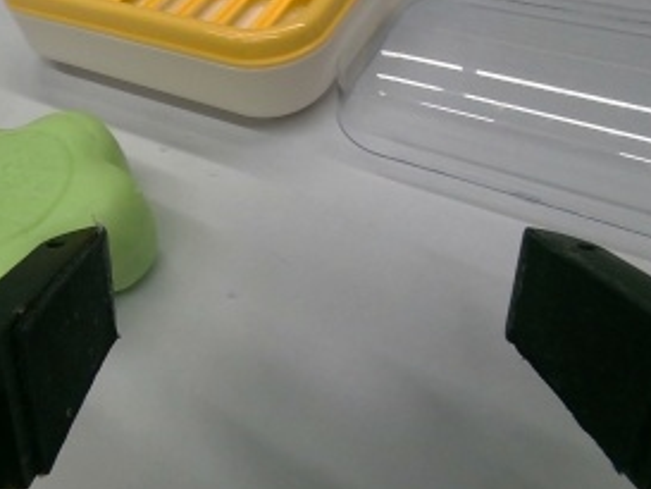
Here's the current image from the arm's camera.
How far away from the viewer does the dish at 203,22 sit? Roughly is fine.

15 cm

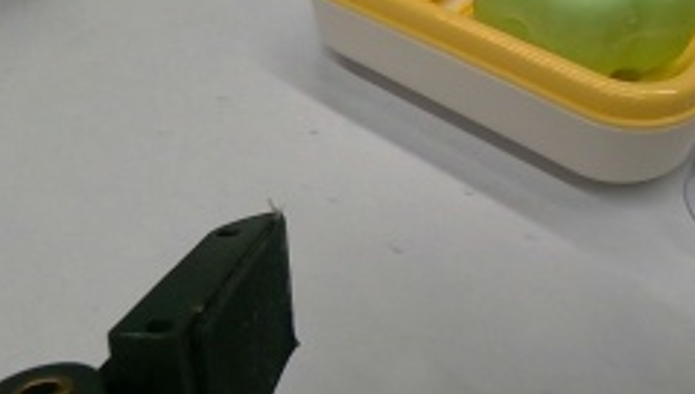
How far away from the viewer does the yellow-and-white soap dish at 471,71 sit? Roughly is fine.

17 cm

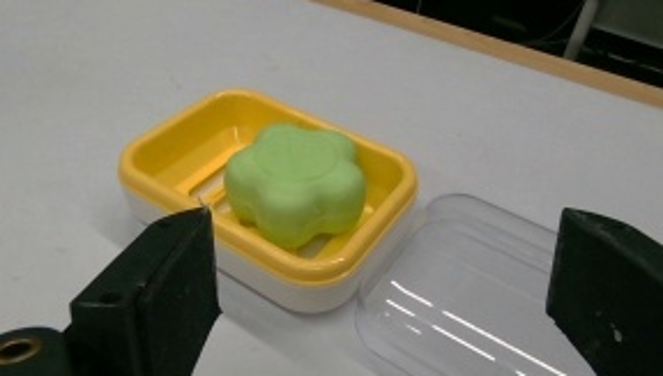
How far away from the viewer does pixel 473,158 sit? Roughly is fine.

31 cm

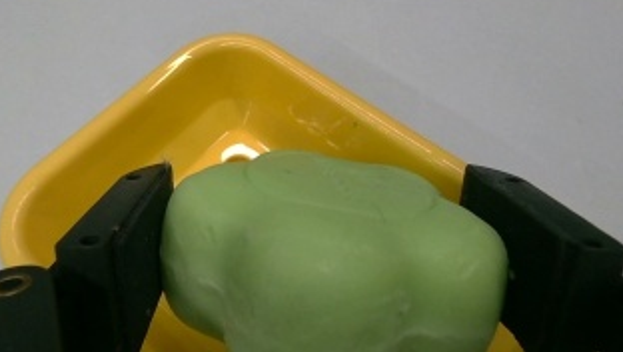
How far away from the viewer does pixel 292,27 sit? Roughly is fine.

18 cm

